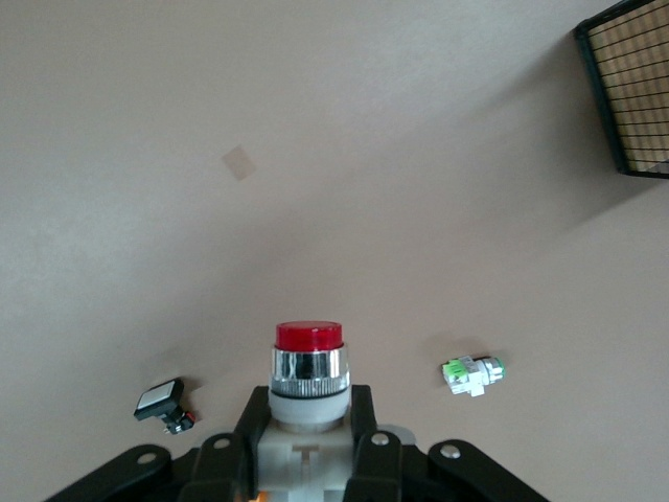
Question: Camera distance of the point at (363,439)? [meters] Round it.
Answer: 0.12

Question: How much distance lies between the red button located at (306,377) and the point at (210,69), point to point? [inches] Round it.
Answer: 14

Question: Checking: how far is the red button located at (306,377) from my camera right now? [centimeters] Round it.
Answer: 13

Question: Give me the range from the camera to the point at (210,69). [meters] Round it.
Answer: 0.38

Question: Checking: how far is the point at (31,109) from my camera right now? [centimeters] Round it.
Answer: 38

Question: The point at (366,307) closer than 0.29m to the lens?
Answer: No

